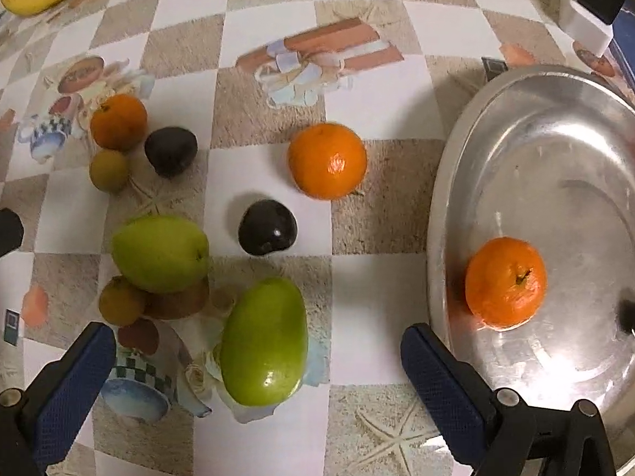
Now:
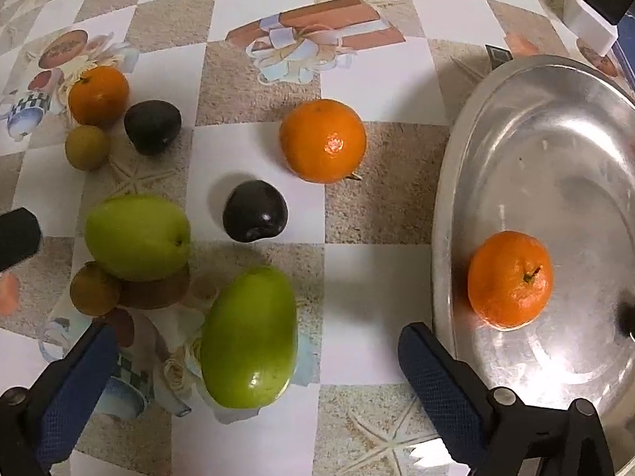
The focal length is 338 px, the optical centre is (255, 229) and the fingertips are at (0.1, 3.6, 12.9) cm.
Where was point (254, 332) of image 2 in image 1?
[267, 336]
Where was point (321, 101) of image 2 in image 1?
[324, 125]
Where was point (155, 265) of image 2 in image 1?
[177, 278]
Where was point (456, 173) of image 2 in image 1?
[449, 184]
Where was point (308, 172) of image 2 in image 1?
[314, 190]
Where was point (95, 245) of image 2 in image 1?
[121, 261]
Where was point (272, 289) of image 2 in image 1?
[283, 296]
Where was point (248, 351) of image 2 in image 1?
[261, 353]
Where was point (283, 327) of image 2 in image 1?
[294, 331]
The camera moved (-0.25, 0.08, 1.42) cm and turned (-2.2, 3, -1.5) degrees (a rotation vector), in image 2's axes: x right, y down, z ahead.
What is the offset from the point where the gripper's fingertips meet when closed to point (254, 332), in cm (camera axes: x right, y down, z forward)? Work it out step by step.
In image 1: (267, 336)
Lens distortion: small
With the camera's turn undone = (267, 336) rotated by (2.2, -3, 1.5) degrees = (247, 322)
Shift in y = 322 − 332 = -10 px
Pixels from centre = 322 − 229 = 93 px
Depth = (focal length × move down − pixels from centre × move ahead) ÷ shift = (338 × 0.08 − 93 × 1.42) ÷ (-10) = (27.04 − 132.06) ÷ (-10) = -105.02 ÷ (-10) = 10.5 cm
Right of the camera = (x − centre x) × depth ÷ focal length = (254 − 255) × 10.5 ÷ 338 = 0.0 cm
Down from the camera = (y − centre y) × depth ÷ focal length = (332 − 229) × 10.5 ÷ 338 = 3.2 cm
From the fingertips = (right, down, depth) − fingertips = (0.0, 3.2, 10.5) − (0.1, 3.6, 12.9) = (-0.1, -0.4, -2.4) cm
Between the fingers? yes
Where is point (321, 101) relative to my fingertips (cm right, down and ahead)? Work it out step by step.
In image 1: (324, 125)
Lens distortion: small
With the camera's turn undone = (324, 125) rotated by (2.2, -3, 1.5) degrees = (309, 113)
Shift in x = 309 − 321 = -12 px
Pixels from centre = 309 − 255 = 54 px
Depth = (focal length × move right − pixels from centre × move ahead) ÷ shift = (338 × (-0.25) − 54 × 1.42) ÷ (-12) = (-84.5 − 76.68) ÷ (-12) = -161.18 ÷ (-12) = 13.4 cm
Right of the camera ≈ 2.8 cm
Down from the camera ≈ -5.4 cm
From the fingertips = (right, down, depth) − fingertips = (2.8, -5.4, 13.4) − (0.1, 3.6, 12.9) = (2.7, -9.0, 0.5) cm
Between the fingers? no
